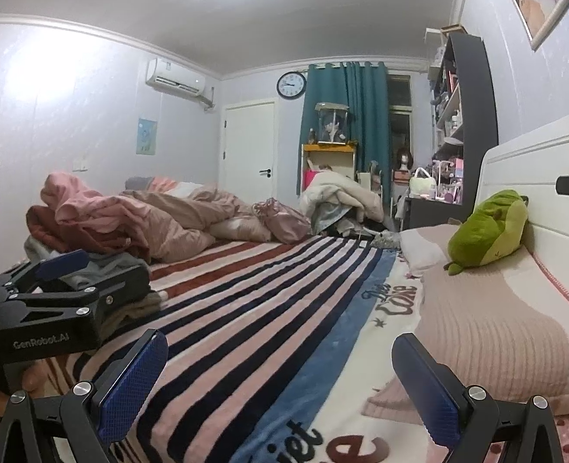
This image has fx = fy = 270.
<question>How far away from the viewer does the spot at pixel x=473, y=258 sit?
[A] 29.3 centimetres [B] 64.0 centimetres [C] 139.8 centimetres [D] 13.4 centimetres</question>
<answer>[B] 64.0 centimetres</answer>
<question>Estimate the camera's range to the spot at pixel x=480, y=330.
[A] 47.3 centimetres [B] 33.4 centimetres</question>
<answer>[B] 33.4 centimetres</answer>
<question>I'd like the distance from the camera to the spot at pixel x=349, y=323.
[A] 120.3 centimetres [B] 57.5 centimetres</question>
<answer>[B] 57.5 centimetres</answer>
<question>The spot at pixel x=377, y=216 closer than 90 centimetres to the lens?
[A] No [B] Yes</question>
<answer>[A] No</answer>
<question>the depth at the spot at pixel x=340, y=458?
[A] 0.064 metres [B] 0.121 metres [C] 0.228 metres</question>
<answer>[C] 0.228 metres</answer>
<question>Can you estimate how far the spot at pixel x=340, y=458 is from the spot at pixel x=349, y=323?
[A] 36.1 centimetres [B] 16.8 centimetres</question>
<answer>[A] 36.1 centimetres</answer>
